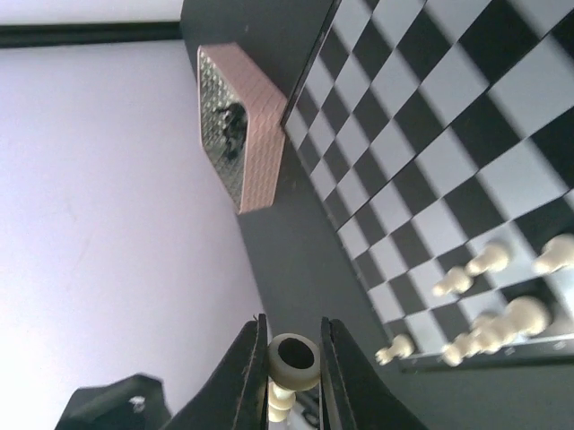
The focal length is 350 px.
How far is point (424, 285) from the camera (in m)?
0.26
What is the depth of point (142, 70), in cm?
71.7
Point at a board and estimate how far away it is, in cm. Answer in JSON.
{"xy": [429, 125], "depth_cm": 21.8}
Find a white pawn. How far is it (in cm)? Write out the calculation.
Position in the image: (557, 255)
Endpoints: (553, 238), (553, 271)
Size in pixels = 271 - 238 = 33 px
Actual size ≈ 1.6 cm
Distance from the camera = focal length × actual size / size in pixels = 350 × 1.6 / 33 = 17.0 cm
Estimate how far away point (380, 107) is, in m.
0.25
